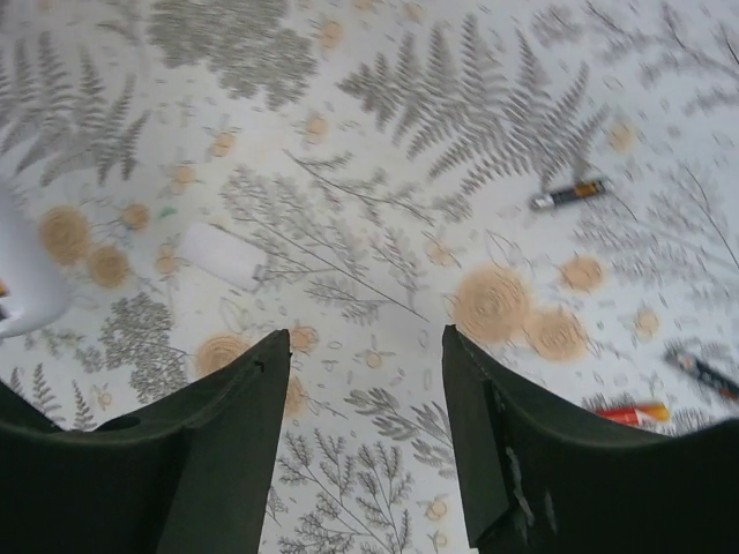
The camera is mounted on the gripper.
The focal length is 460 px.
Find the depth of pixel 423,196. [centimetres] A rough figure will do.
roughly 27 cm
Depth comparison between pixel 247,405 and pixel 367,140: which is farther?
pixel 367,140
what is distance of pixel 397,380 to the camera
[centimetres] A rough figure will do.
roughly 28 cm
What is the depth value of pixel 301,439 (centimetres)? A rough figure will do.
roughly 29 cm
